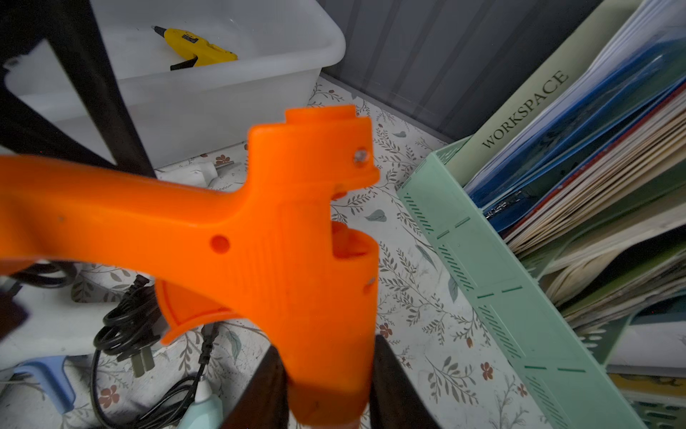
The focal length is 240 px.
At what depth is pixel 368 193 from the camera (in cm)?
35.1

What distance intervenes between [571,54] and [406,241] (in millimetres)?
234

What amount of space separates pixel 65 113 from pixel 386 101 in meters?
0.46

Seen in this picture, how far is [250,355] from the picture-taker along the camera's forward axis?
0.23 metres

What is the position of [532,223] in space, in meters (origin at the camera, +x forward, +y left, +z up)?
(0.278, -0.231, -0.015)

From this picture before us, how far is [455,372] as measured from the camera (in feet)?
0.89

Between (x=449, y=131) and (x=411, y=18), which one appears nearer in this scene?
(x=411, y=18)

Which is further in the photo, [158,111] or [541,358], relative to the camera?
[541,358]

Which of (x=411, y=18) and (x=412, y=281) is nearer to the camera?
(x=412, y=281)

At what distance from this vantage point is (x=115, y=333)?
0.573 feet

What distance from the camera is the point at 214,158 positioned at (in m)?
0.32

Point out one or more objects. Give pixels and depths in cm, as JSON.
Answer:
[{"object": "file organiser", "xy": [483, 267], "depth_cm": 27.7}, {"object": "storage box", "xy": [223, 99], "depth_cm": 25.4}, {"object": "orange glue gun", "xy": [282, 237], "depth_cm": 6.2}]

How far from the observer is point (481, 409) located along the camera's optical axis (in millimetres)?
262

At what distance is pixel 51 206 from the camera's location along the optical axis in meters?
0.07

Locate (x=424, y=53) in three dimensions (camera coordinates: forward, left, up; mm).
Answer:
(406, -155, 247)

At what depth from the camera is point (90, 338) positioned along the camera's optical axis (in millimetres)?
198

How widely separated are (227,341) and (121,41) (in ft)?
1.42

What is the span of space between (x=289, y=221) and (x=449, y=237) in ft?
0.96
